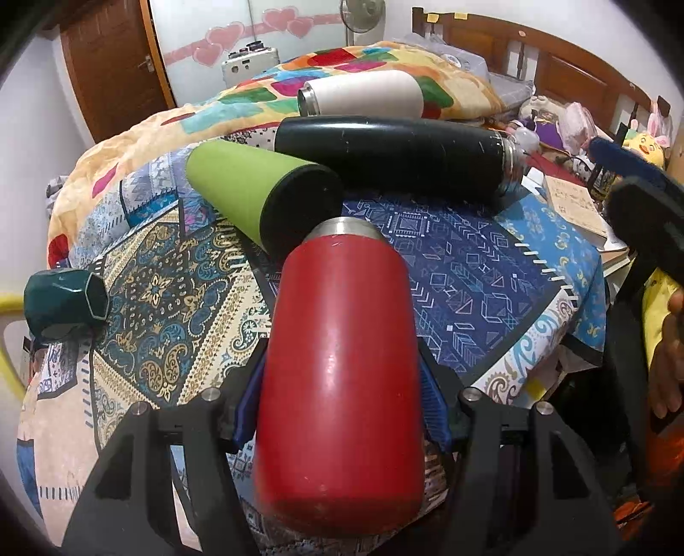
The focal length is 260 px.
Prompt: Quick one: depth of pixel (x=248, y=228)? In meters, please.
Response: I'd estimate 0.148 metres.

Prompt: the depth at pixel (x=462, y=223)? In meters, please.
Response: About 0.187 metres.

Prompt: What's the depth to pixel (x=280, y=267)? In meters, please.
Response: Close to 0.176 metres.

